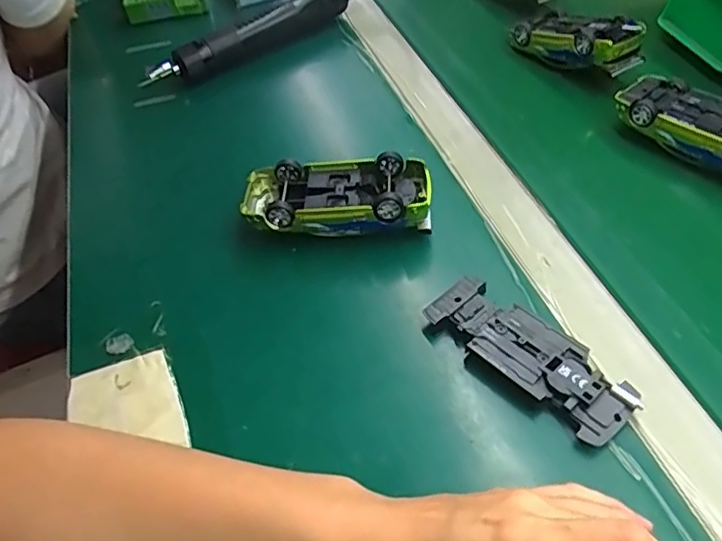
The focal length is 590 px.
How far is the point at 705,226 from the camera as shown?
1.362 feet

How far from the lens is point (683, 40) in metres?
0.55

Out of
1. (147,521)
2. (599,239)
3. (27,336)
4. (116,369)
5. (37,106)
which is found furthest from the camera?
(27,336)

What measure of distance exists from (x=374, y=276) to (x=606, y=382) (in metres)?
0.16

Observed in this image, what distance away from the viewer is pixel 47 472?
271 millimetres

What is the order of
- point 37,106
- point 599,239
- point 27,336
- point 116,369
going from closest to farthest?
point 116,369
point 599,239
point 37,106
point 27,336

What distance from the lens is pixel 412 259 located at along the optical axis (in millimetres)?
411

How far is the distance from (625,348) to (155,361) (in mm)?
284

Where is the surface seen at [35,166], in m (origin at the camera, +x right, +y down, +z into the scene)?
(-0.355, -0.113, 0.645)

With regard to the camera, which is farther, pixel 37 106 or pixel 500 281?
pixel 37 106

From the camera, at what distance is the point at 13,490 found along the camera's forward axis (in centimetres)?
26.6

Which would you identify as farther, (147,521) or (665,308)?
(665,308)

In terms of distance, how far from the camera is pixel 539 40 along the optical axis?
548 mm

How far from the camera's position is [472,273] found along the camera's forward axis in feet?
1.27

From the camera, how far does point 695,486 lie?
0.29 metres

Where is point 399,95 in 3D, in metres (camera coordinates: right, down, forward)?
(0.035, -0.157, 0.529)

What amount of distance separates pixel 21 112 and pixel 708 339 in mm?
699

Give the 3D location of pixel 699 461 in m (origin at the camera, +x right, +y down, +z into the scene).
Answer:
(0.172, 0.097, 0.301)

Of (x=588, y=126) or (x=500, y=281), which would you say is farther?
(x=588, y=126)

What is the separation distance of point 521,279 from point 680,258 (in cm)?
11.1

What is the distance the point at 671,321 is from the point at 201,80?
1.489 feet

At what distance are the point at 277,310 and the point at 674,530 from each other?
0.815 ft

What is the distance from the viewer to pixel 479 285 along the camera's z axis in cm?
37.5
